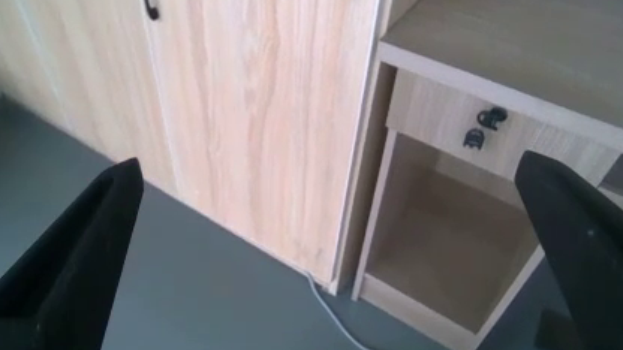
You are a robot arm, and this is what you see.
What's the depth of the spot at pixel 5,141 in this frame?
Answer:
1373 mm
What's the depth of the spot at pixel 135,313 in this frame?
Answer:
1083 mm
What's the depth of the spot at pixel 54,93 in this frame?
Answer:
1233 mm
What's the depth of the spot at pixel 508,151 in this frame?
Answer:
672 mm
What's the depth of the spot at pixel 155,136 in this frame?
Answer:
1088 mm
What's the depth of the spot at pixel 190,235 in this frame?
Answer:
1218 mm
